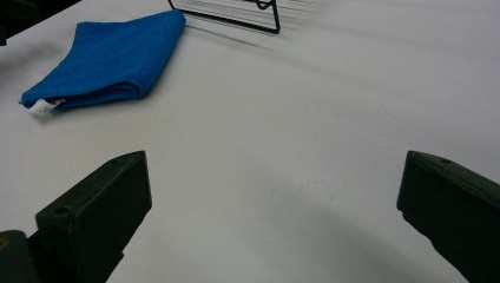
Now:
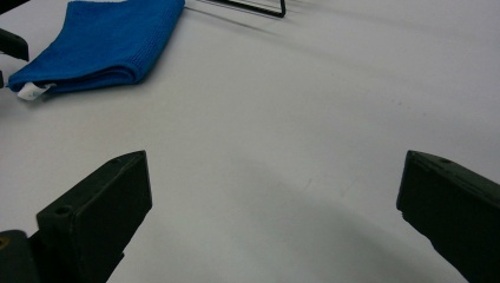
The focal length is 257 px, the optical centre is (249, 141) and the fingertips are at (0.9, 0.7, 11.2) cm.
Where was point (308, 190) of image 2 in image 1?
[300, 195]
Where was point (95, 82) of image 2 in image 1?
[102, 97]
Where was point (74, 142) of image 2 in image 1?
[82, 154]
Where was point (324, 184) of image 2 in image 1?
[315, 189]
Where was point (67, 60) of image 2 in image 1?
[76, 78]
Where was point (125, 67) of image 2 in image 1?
[130, 83]
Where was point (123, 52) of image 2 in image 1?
[128, 69]
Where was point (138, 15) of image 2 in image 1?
[142, 34]
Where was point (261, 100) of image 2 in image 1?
[257, 112]
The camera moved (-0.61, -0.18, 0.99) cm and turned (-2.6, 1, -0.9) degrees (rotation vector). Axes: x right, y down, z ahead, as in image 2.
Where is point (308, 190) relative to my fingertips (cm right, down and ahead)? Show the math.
In image 1: (300, 195)
Lens distortion: small
Without the rotation = (300, 195) rotated by (2.6, -1, 0.9) degrees = (294, 184)
Disparity in x = 294 - 308 = -14 px
Pixels from centre = 294 - 249 = 45 px
Depth = (focal length * move right - pixels from centre * move ahead) / disparity = (257 * (-0.61) - 45 * 0.99) / (-14) = (-156.77 - 44.55) / (-14) = -201.32 / (-14) = 14.4 cm
Right of the camera = (x - centre x) * depth / focal length = (308 - 249) * 14.4 / 257 = 3.3 cm
Down from the camera = (y - centre y) * depth / focal length = (190 - 141) * 14.4 / 257 = 2.7 cm
From the fingertips = (right, down, depth) - fingertips = (3.3, 2.7, 14.4) - (0.9, 0.7, 11.2) = (2.4, 2.0, 3.2) cm
Between the fingers? no
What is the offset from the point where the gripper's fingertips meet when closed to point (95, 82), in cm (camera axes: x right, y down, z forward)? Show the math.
In image 1: (102, 97)
Lens distortion: small
Without the rotation = (102, 97) rotated by (2.6, -1, 0.9) degrees = (95, 82)
Disparity in x = 95 - 95 = 0 px, too small to triangulate
Estimated depth ~ 23.7 cm
Right of the camera = (x - centre x) * depth / focal length = (95 - 249) * 23.7 / 257 = -14.2 cm
Down from the camera = (y - centre y) * depth / focal length = (82 - 141) * 23.7 / 257 = -5.4 cm
From the fingertips = (right, down, depth) - fingertips = (-14.2, -5.4, 23.7) - (0.9, 0.7, 11.2) = (-15.1, -6.1, 12.5) cm
Between the fingers? no
